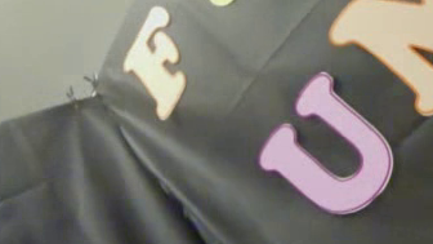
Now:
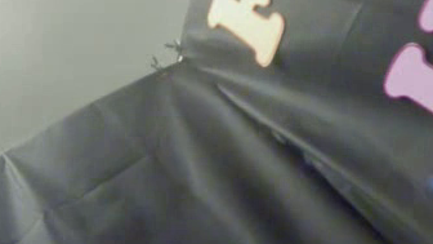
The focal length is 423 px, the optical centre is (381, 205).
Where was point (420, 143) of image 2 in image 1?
[284, 214]
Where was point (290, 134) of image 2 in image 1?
[173, 187]
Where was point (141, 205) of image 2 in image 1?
[31, 228]
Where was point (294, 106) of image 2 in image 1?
[182, 161]
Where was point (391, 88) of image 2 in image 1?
[264, 161]
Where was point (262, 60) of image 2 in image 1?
[161, 113]
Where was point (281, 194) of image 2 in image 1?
[154, 240]
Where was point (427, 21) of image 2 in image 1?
[302, 106]
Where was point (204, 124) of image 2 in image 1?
[101, 162]
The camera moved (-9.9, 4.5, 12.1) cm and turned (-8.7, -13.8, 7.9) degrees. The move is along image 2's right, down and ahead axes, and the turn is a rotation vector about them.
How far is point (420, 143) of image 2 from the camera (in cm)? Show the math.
In image 1: (284, 214)
Lens distortion: too large to triangulate
Estimated depth ≈ 105.3 cm
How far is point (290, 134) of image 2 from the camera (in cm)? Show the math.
In image 1: (173, 187)
Lens distortion: too large to triangulate
Estimated depth ≈ 123.2 cm
